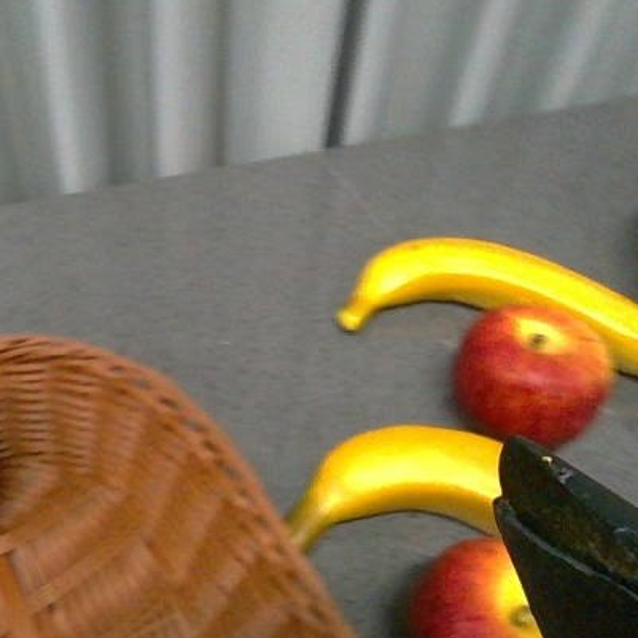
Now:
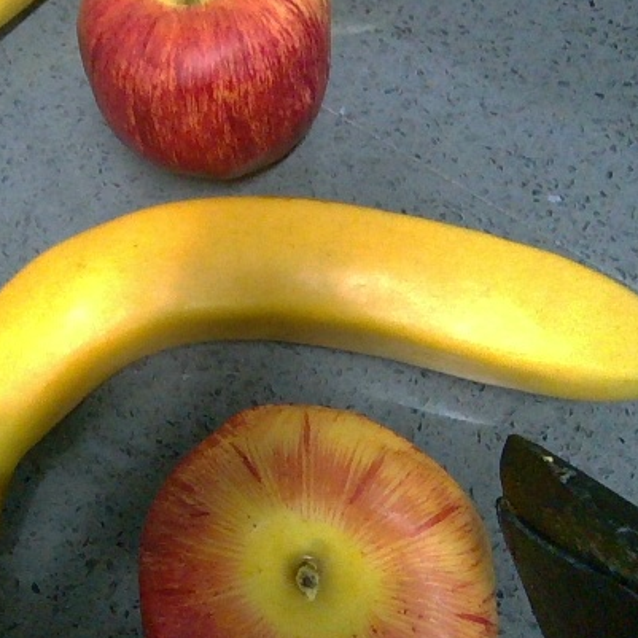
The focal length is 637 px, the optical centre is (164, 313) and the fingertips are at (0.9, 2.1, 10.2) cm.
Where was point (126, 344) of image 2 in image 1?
[429, 495]
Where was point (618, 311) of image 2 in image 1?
out of view
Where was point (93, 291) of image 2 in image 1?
[428, 456]
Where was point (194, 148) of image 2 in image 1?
[507, 418]
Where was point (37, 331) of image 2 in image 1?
[387, 459]
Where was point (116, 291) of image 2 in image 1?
[442, 463]
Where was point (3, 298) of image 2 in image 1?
[373, 435]
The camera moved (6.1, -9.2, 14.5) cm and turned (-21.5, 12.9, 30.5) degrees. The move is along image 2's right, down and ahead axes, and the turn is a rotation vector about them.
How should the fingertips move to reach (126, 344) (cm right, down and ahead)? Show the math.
Same point in image 1: (429, 495)
Lens distortion: small
Corrected for the turn = (429, 495) rotated by (21.5, -12.9, -30.5) degrees = (268, 145)
Shift in y = 145 − 344 = -199 px
Pixels from centre = 145 − 313 = -168 px
Depth = (focal length × move down − pixels from centre × move ahead) ÷ shift = (637 × (-9.2) − (-168) × 14.5) ÷ (-199) = (-5860.4 − (-2436)) ÷ (-199) = -3424.4 ÷ (-199) = 17.2 cm
Right of the camera = (x − centre x) × depth ÷ focal length = (126 − 164) × 17.2 ÷ 637 = -1.0 cm
Down from the camera = (y − centre y) × depth ÷ focal length = (344 − 313) × 17.2 ÷ 637 = 0.8 cm
Offset = (right, down, depth) − fingertips = (-1.0, 0.8, 17.2) − (0.9, 2.1, 10.2) = (-1.9, -1.3, 7.0) cm
Between the fingers? no
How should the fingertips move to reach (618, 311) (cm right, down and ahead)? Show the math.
Same point in image 1: out of view, so can't triangulate
Depth ≈ 14.9 cm
Right of the camera ≈ 10.8 cm
Down from the camera ≈ -0.1 cm
Offset = (right, down, depth) − fingertips = (10.8, -0.1, 14.9) − (0.9, 2.1, 10.2) = (9.9, -2.2, 4.7) cm
Between the fingers? no
